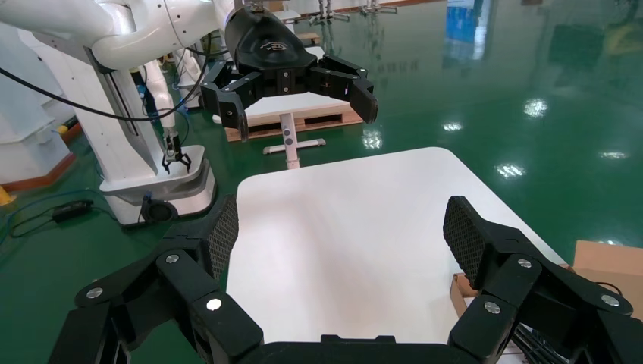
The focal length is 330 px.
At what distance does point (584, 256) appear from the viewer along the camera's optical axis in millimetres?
510

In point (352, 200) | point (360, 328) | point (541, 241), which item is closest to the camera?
point (360, 328)

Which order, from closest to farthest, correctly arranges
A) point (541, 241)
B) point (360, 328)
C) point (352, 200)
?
point (360, 328)
point (541, 241)
point (352, 200)

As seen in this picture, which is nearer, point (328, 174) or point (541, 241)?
point (541, 241)

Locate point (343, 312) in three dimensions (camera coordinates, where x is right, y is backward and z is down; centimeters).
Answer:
(3.1, -50.7, 19.6)

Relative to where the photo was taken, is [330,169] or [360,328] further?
[330,169]

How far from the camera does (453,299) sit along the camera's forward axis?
0.514 m

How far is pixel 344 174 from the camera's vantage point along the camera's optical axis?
0.834 metres

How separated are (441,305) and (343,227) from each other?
0.775 ft

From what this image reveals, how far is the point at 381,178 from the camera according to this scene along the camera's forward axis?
31.97 inches

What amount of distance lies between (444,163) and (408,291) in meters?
0.444

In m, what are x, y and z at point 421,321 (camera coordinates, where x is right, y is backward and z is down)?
(0.146, -0.490, 0.203)

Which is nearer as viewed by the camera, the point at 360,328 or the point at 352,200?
the point at 360,328

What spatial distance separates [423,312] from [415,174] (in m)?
0.400

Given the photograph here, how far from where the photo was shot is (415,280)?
553 mm

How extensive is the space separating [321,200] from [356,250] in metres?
0.171

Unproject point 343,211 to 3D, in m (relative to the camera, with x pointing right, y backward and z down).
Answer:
(0.042, -0.714, 0.055)

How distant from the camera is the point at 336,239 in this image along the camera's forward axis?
64.0 centimetres

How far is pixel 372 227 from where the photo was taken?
66.8 cm

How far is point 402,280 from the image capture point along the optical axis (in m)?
0.555

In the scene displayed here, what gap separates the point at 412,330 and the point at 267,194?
434 mm

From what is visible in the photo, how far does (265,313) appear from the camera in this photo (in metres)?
0.510

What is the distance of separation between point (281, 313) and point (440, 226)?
0.357 m
